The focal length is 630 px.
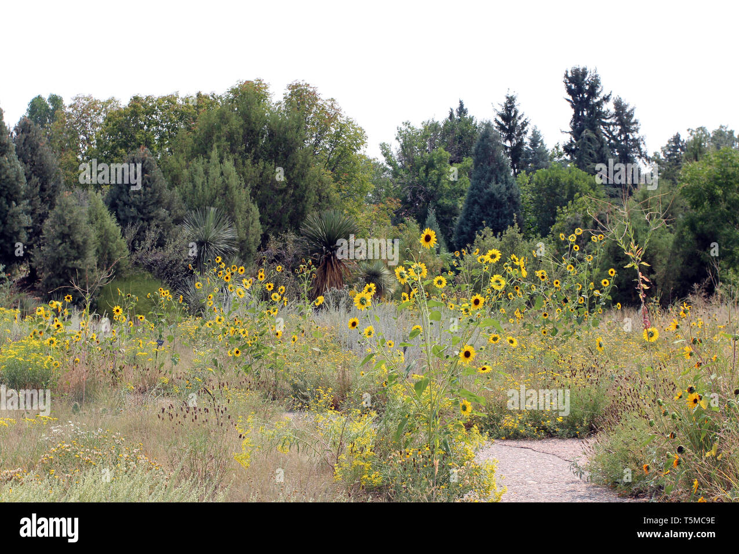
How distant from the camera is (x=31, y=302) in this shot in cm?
1479

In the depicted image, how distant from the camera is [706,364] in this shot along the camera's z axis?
4089 millimetres

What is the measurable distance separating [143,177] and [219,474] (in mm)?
17505

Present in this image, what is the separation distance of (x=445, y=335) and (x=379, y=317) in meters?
1.71

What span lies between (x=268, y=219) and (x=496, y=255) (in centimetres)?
1873

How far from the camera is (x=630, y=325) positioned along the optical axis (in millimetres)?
8433

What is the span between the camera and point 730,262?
15.4m

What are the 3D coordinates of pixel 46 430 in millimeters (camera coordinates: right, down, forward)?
(-2510, 1194, 4847)

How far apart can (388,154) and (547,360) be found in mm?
38514

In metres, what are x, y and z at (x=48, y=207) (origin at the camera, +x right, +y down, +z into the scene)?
(-10.12, -2.20, 19.72)

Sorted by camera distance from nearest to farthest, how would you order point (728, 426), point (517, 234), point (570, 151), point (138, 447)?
point (728, 426) < point (138, 447) < point (517, 234) < point (570, 151)

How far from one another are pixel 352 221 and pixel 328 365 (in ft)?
35.6

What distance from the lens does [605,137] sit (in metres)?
39.2

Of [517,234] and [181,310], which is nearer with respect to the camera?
[181,310]

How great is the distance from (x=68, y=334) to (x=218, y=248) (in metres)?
10.6

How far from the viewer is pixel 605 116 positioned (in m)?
39.7

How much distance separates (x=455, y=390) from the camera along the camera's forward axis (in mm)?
3599

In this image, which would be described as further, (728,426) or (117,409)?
(117,409)

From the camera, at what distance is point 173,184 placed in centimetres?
2510

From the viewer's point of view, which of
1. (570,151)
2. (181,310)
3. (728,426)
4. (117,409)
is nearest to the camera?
(728,426)

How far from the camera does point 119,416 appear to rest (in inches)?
207

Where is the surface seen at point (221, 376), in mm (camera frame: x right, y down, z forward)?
(-1617, 1094, 6842)

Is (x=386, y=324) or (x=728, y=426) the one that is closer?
(x=728, y=426)
